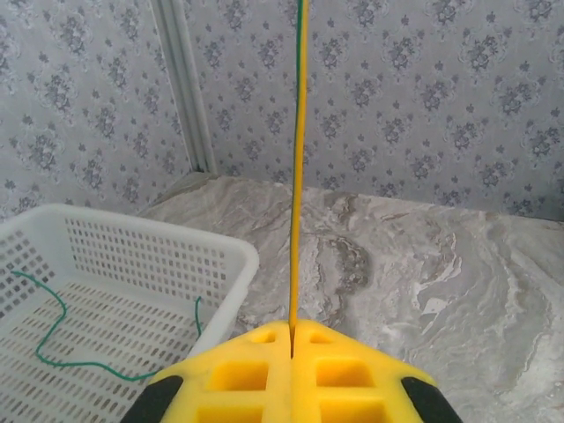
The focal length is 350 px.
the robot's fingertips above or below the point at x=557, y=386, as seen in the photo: above
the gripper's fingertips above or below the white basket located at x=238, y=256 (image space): below
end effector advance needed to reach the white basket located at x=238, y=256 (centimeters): 24.2
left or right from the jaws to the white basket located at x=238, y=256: left
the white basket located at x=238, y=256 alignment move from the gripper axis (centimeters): 5.5 to the left; 12.9 down
